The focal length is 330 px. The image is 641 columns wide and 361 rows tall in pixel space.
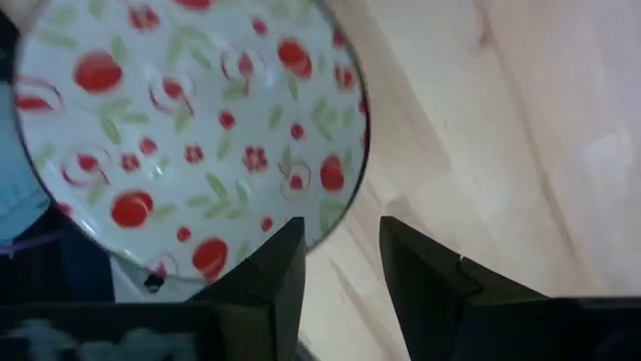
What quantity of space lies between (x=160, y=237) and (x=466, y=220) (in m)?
0.167

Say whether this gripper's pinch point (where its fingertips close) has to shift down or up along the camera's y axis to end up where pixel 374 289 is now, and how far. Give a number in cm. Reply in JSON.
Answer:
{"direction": "down", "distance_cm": 5.2}

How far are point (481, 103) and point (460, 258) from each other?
0.122 meters

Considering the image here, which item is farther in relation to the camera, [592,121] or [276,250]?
[592,121]

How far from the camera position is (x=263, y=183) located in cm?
16.2

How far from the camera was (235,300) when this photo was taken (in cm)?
5.8

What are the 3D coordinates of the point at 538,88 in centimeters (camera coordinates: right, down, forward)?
(11.4, -4.8, 16.9)

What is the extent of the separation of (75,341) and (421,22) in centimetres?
17.1

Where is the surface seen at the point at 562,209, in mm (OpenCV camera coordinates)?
(147, 17, 195)

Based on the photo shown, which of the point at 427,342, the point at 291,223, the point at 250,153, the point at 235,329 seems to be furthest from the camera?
the point at 250,153

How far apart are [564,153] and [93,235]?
9.34 inches

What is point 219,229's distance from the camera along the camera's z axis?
0.492ft

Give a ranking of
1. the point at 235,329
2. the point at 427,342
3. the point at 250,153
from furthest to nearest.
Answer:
the point at 250,153 > the point at 427,342 > the point at 235,329

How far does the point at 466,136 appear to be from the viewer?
0.583 feet

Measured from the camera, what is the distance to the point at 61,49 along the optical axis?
0.374ft

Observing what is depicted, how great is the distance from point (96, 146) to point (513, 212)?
219 mm

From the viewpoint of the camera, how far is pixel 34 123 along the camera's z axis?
11.5cm

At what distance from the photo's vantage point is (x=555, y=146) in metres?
0.180

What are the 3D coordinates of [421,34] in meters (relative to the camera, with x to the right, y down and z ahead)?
(0.049, -0.072, 0.158)

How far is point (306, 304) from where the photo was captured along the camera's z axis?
21.7cm

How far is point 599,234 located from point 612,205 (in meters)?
0.020

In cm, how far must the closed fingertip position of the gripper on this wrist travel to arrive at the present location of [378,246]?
9.8

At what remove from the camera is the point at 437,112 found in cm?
17.2

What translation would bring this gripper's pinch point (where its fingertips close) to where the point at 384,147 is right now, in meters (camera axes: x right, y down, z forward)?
(0.025, -0.037, 0.070)

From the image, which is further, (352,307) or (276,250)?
(352,307)

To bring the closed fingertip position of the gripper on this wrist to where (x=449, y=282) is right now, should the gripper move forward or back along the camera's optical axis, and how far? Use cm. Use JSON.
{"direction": "back", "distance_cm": 4.3}
